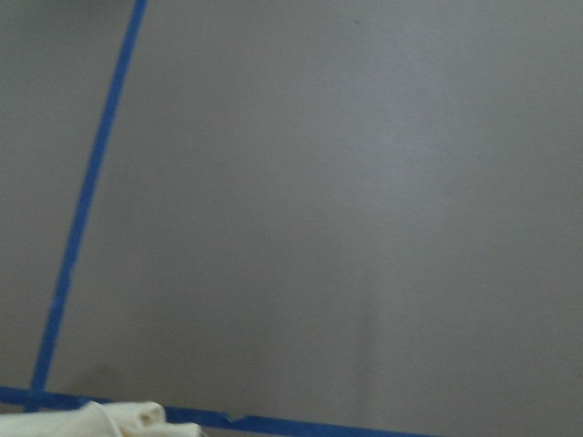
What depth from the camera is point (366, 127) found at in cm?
33.4

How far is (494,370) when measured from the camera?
0.940 ft

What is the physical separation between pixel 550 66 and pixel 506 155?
0.319 feet

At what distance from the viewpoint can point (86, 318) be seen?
28.7 centimetres

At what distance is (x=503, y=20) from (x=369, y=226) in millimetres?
225

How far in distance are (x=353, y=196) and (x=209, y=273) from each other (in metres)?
0.121

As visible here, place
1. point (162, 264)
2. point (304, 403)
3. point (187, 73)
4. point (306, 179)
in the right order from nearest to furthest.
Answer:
point (304, 403)
point (162, 264)
point (306, 179)
point (187, 73)

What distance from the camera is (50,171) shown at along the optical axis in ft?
1.035

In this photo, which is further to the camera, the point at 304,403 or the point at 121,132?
the point at 121,132

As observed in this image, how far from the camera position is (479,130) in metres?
0.336

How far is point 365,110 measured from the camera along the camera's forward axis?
33.8cm

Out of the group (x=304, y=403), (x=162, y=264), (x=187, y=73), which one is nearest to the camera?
(x=304, y=403)

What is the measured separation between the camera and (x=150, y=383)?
27.8 centimetres

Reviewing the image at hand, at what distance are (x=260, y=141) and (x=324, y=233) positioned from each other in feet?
0.288

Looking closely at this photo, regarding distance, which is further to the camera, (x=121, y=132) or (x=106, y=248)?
(x=121, y=132)

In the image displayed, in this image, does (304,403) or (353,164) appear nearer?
(304,403)

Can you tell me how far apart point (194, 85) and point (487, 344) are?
29.3 cm

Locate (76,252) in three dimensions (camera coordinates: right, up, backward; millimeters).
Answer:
(-154, -25, -300)

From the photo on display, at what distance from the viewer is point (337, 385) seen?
28.1cm

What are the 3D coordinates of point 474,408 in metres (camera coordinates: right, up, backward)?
(0.121, -0.127, -0.279)

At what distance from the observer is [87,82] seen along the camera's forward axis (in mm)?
337

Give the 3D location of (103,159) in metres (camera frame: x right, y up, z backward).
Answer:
(-0.143, 0.044, -0.319)

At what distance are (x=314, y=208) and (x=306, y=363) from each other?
110 mm
